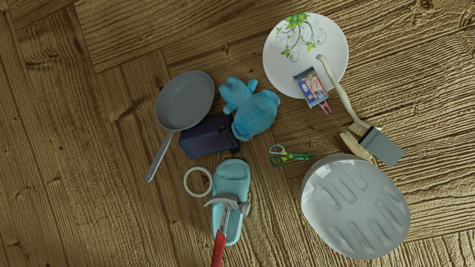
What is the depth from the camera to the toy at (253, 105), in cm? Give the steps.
Edges: (249, 79), (249, 140)
Physical size across the view ≈ 17.0 cm
Apparent size = 140 − 79 = 61 px
Focal length ≈ 340 px
Distance from the camera = focal length × physical size / apparent size = 340 × 17.0 / 61 = 94.8 cm
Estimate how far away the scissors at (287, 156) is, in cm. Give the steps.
Edges: (269, 147), (310, 160)
Physical size across the view ≈ 12.4 cm
Apparent size = √((310 − 269)² + (160 − 147)²) = 43 px
Distance from the camera = focal length × physical size / apparent size = 340 × 12.4 / 43 = 98.0 cm
